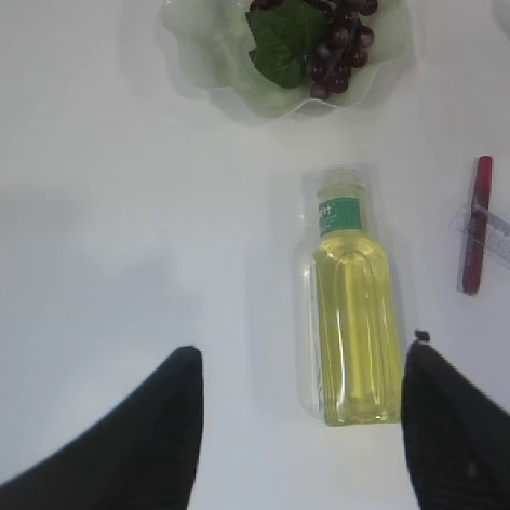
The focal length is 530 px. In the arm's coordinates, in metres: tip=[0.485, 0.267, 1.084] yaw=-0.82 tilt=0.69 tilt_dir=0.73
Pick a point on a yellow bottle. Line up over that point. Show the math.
Yellow bottle: pixel (352, 313)
Where the gripper would land: (288, 410)
Offset right in the picture ≈ 0.046 m
Offset up in the picture ≈ 0.068 m
Picture right, in the arm's axes = (cos(yaw), sin(yaw)) = (cos(-0.82), sin(-0.82)) = (0.682, -0.731)
Picture up, in the arm's axes = (-sin(yaw), cos(yaw)) = (0.731, 0.682)
Move = offset right × picture right + offset up × picture up = 0.046 × (0.682, -0.731) + 0.068 × (0.731, 0.682) = (0.081, 0.013) m
New position = tip + move = (0.485, 0.267) + (0.081, 0.013) = (0.566, 0.280) m
Distance to move = √(0.081² + 0.013²) = 0.082 m
Lined up to begin with (within 0.02 m)? 0.082 ≥ 0.02, so no
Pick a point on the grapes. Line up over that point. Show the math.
Grapes: pixel (325, 50)
Where the gripper would land: (288, 410)
Offset right in the picture ≈ 0.028 m
Offset up in the picture ≈ 0.307 m
Picture right, in the arm's axes = (cos(yaw), sin(yaw)) = (cos(-0.82), sin(-0.82)) = (0.682, -0.731)
Picture up, in the arm's axes = (-sin(yaw), cos(yaw)) = (0.731, 0.682)
Move = offset right × picture right + offset up × picture up = 0.028 × (0.682, -0.731) + 0.307 × (0.731, 0.682) = (0.244, 0.189) m
New position = tip + move = (0.485, 0.267) + (0.244, 0.189) = (0.729, 0.456) m
Distance to move = √(0.244² + 0.189²) = 0.309 m
Lined up to begin with (within 0.02 m)? 0.309 ≥ 0.02, so no
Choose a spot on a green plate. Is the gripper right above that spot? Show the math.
Green plate: pixel (206, 65)
Where the gripper would land: (288, 410)
Offset right in the picture ≈ -0.080 m
Offset up in the picture ≈ 0.299 m
Picture right, in the arm's axes = (cos(yaw), sin(yaw)) = (cos(-0.82), sin(-0.82)) = (0.682, -0.731)
Picture up, in the arm's axes = (-sin(yaw), cos(yaw)) = (0.731, 0.682)
Move = offset right × picture right + offset up × picture up = -0.080 × (0.682, -0.731) + 0.299 × (0.731, 0.682) = (0.164, 0.262) m
New position = tip + move = (0.485, 0.267) + (0.164, 0.262) = (0.649, 0.529) m
Distance to move = √(0.164² + 0.262²) = 0.309 m
Lined up (within 0.02 m)? 0.309 ≥ 0.02, so no
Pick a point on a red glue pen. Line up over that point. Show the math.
Red glue pen: pixel (475, 225)
Where the gripper would land: (288, 410)
Offset right in the picture ≈ 0.160 m
Offset up in the picture ≈ 0.157 m
Picture right, in the arm's axes = (cos(yaw), sin(yaw)) = (cos(-0.82), sin(-0.82)) = (0.682, -0.731)
Picture up, in the arm's axes = (-sin(yaw), cos(yaw)) = (0.731, 0.682)
Move = offset right × picture right + offset up × picture up = 0.160 × (0.682, -0.731) + 0.157 × (0.731, 0.682) = (0.224, -0.010) m
New position = tip + move = (0.485, 0.267) + (0.224, -0.010) = (0.709, 0.257) m
Distance to move = √(0.224² + (-0.010)²) = 0.224 m
Lined up to begin with (within 0.02 m)? 0.224 ≥ 0.02, so no
